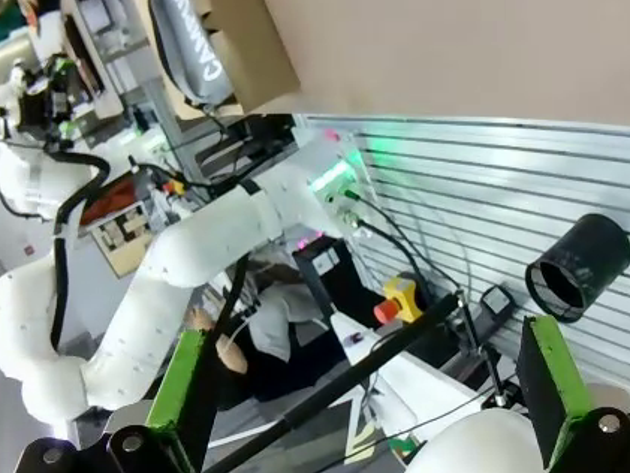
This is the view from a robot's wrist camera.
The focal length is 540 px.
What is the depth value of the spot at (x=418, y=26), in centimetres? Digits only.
43
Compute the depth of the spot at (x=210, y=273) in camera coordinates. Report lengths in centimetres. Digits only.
90
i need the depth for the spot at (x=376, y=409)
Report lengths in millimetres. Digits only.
1277
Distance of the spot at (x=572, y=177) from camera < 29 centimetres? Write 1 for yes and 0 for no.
0
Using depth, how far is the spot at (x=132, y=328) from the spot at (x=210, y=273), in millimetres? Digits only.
166
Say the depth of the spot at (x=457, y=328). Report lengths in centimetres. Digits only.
94
